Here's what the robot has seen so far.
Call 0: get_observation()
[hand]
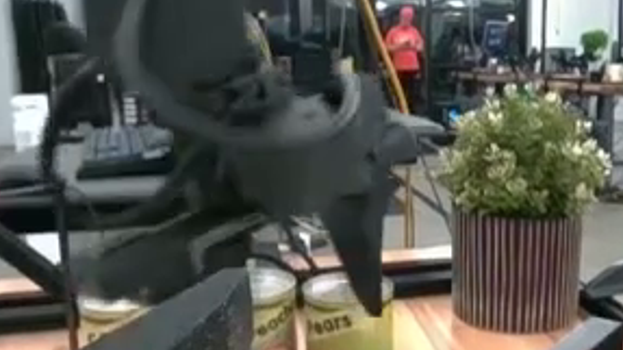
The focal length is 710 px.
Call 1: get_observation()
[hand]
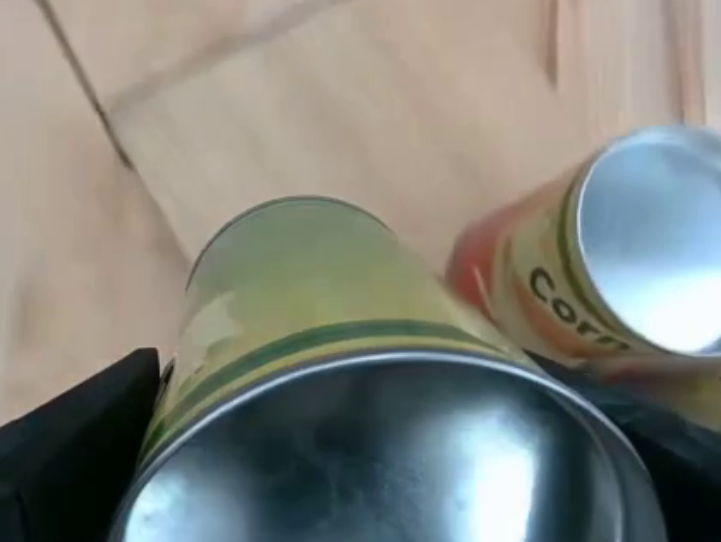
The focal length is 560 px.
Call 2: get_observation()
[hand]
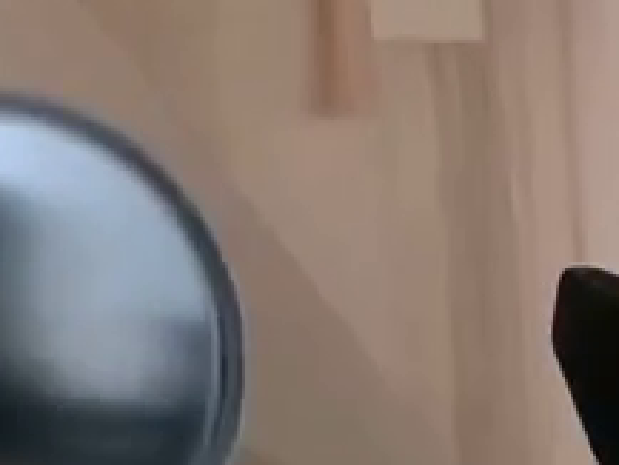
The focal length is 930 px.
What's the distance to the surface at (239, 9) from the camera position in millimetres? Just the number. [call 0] 273
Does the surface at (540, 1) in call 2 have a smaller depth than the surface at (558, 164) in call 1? no
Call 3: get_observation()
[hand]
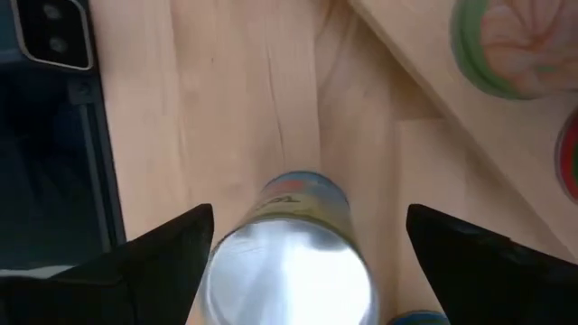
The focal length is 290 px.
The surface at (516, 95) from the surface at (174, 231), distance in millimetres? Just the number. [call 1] 177
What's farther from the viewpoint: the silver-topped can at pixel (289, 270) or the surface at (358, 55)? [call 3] surface at (358, 55)
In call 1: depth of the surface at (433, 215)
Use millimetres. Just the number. 263
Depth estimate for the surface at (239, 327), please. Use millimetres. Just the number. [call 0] 102
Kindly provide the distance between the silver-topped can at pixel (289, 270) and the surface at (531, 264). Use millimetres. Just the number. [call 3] 70
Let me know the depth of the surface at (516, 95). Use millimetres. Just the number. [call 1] 284
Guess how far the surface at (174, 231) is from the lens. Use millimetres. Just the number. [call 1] 233
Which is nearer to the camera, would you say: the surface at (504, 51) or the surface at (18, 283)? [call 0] surface at (18, 283)
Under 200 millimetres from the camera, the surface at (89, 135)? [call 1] no
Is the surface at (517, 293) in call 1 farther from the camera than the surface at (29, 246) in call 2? yes
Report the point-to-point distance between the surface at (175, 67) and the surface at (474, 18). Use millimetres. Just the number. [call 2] 107
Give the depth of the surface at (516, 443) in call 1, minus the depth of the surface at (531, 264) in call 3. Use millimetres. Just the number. 35
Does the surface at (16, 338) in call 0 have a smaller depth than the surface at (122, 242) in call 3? no
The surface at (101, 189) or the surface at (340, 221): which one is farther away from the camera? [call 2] surface at (340, 221)
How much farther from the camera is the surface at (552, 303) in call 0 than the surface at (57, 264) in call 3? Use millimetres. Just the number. 429
